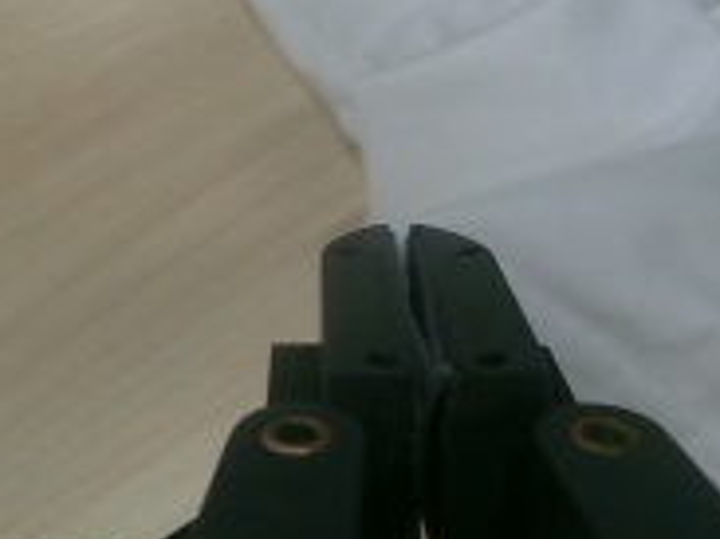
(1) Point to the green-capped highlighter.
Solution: There isn't a green-capped highlighter in this view.
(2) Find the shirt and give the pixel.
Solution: x=702, y=25
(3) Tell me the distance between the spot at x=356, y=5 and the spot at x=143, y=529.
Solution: A string stretched from the spot at x=356, y=5 to the spot at x=143, y=529 would measure 15 cm.
